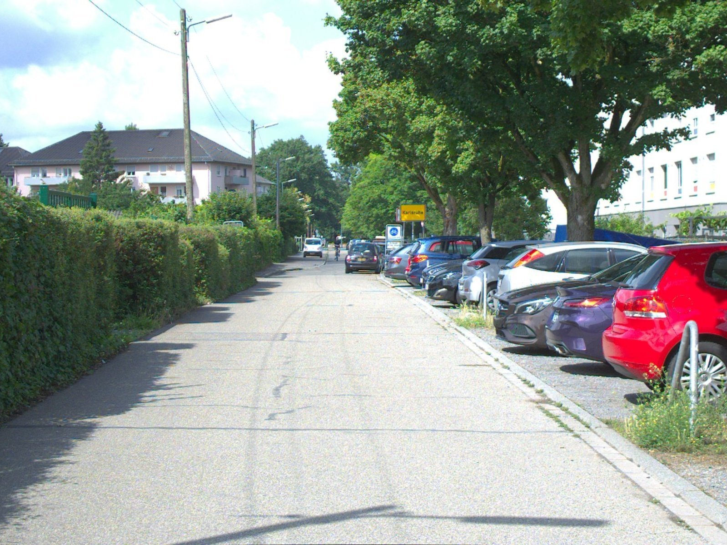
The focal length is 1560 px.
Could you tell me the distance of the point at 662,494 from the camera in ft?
31.2

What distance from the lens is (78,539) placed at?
7.79 meters

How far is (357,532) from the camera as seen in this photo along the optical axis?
813cm

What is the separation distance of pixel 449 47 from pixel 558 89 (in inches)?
75.4

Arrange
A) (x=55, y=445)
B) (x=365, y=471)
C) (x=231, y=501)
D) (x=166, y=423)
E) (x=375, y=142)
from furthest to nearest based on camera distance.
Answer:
(x=375, y=142), (x=166, y=423), (x=55, y=445), (x=365, y=471), (x=231, y=501)

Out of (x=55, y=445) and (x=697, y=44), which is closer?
(x=55, y=445)

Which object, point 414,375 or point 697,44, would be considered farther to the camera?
point 697,44

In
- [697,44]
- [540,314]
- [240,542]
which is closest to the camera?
[240,542]

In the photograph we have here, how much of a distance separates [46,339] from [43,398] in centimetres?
81

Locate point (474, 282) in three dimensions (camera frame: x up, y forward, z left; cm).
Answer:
(-21, 3147, -224)

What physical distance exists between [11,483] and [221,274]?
25.9 metres

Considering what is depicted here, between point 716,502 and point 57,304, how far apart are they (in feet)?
25.5

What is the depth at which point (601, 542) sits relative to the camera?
7966 millimetres

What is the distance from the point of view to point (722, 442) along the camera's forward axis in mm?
11021

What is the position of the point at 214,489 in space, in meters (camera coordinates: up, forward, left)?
(-1.32, 9.50, 0.91)

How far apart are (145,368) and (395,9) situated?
10462mm

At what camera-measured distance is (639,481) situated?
32.5 feet

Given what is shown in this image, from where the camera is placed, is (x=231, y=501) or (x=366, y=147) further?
(x=366, y=147)

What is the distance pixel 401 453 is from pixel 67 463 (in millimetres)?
2355

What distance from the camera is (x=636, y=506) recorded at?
29.5ft

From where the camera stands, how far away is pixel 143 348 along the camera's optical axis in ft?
67.2

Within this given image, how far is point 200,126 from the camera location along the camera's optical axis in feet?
136

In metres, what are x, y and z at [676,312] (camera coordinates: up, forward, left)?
(-0.35, 13.45, -2.70)
